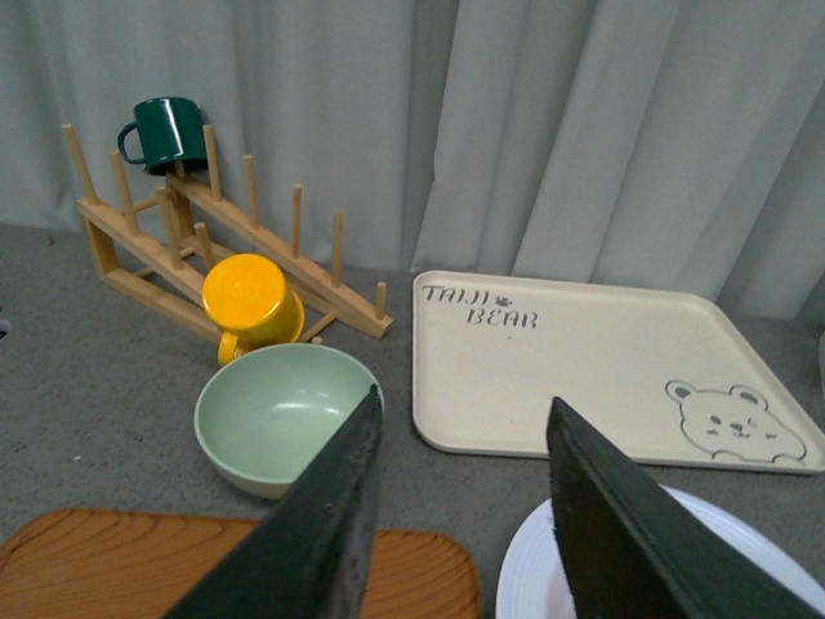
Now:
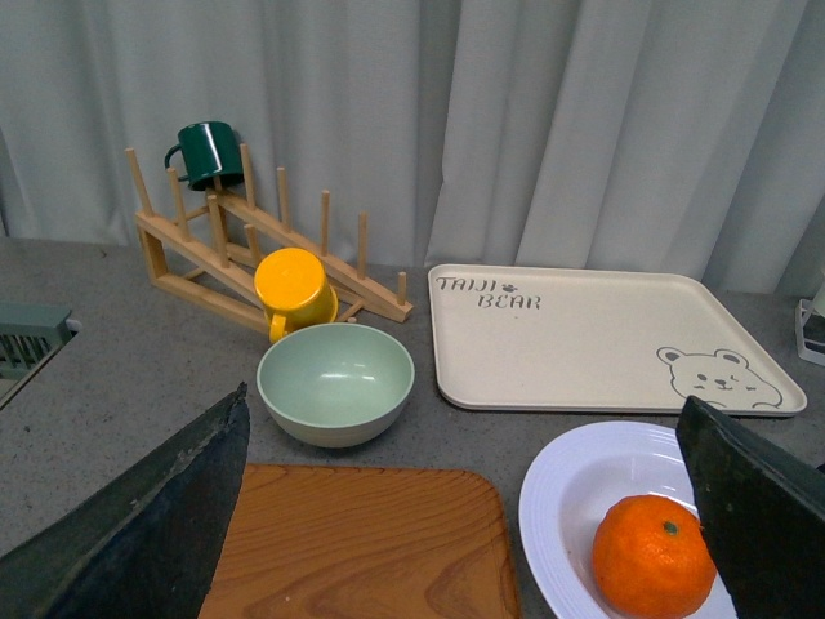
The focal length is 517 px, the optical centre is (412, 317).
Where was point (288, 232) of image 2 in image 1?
[256, 228]
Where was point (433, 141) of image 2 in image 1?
[426, 132]
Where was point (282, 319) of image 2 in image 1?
[234, 338]
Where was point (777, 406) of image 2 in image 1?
[801, 460]
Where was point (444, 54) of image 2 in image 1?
[441, 32]
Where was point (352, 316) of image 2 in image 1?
[320, 332]
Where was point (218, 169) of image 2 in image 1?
[179, 153]
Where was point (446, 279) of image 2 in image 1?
[434, 288]
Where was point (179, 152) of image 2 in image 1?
[135, 131]
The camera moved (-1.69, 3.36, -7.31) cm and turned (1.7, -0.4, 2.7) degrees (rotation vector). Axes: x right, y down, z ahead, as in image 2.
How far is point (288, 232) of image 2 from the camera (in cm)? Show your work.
In image 1: (256, 228)
Lens distortion: small
Corrected for the turn = (256, 228) rotated by (-1.7, 0.4, -2.7) degrees = (257, 251)
Parallax in x = 257 - 288 = -31 px
Pixels from centre = 257 - 412 = -155 px
Depth = (focal length · move right - pixels from centre · move ahead) / parallax = (517 · (-1.69) - (-155) · (-7.31)) / (-31) = (-873.73 - 1133.05) / (-31) = -2006.78 / (-31) = 64.7 cm
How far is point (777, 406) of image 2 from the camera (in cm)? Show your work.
In image 1: (801, 460)
Lens distortion: small
Corrected for the turn = (801, 460) rotated by (-1.7, 0.4, -2.7) degrees = (817, 459)
Parallax in y = 459 - 406 = 53 px
Pixels from centre = 459 - 317 = 142 px
Depth = (focal length · move down - pixels from centre · move ahead) / parallax = (517 · 3.36 - 142 · (-7.31)) / 53 = (1737.12 - (-1038.02)) / 53 = 2775.14 / 53 = 52.4 cm
